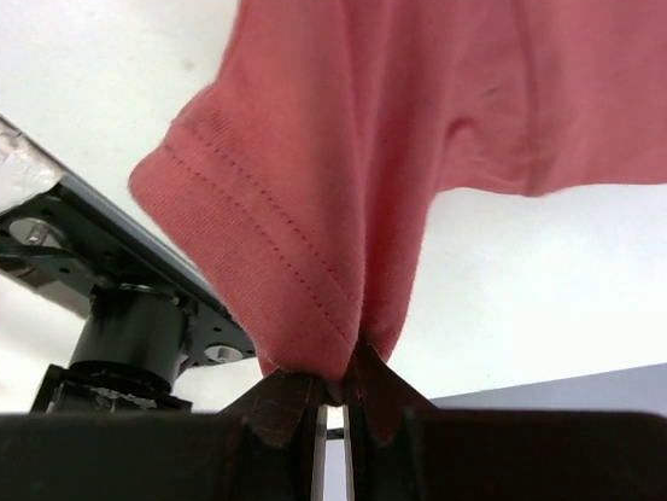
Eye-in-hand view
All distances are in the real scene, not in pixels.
The distance separating the spot at x=556, y=194 and the spot at x=589, y=56 is roughly 8.0cm.
The spot at x=539, y=202 has a depth from the camera of 23.9cm.
Measured from the camera, the spot at x=138, y=286 is 28.5cm away.
